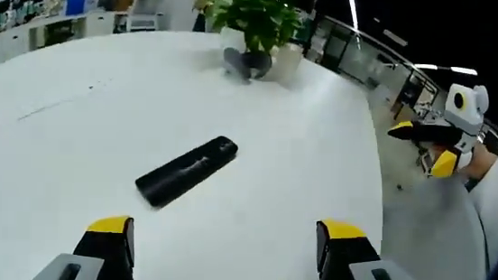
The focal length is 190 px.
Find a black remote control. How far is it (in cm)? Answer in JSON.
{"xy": [186, 171], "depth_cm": 21.7}
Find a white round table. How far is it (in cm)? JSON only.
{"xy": [65, 137], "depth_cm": 21.0}
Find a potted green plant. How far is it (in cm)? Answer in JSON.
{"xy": [255, 20], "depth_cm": 52.6}
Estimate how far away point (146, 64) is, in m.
0.493
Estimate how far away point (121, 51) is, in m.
0.557
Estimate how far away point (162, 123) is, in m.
0.303
